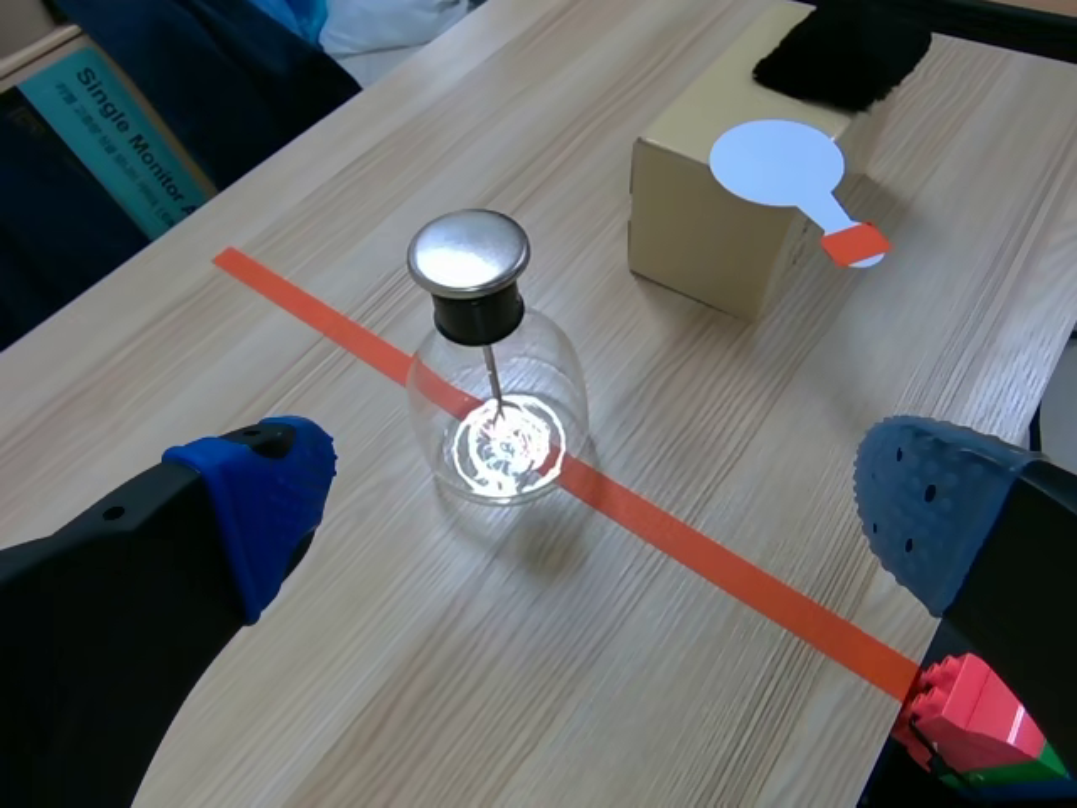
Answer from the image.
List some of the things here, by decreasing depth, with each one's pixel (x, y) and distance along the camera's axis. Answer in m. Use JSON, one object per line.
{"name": "brown cardboard box", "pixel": [689, 234], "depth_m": 0.399}
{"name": "black fuzzy object", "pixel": [847, 56], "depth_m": 0.380}
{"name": "white paper paddle", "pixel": [763, 162], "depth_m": 0.349}
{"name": "orange tape strip", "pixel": [835, 637], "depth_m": 0.317}
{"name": "orange tape strip", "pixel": [859, 243], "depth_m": 0.314}
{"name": "clear glass bottle", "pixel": [497, 389], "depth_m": 0.312}
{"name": "red toy block", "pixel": [970, 717], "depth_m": 0.266}
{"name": "green toy block", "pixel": [1047, 766], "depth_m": 0.249}

